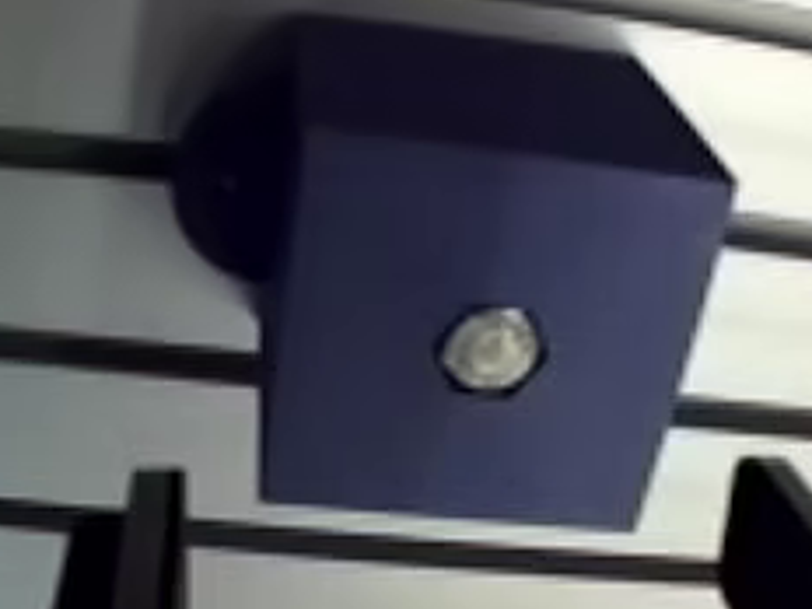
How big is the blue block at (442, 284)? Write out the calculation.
Real span ≈ 9.5 cm
Opposite edges: (422, 513), (465, 36)
Span in pixels = √((465 − 422)² + (513 − 36)²) = 479 px
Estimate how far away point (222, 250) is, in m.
0.28
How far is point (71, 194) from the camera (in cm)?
29.6
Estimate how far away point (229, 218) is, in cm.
28.1
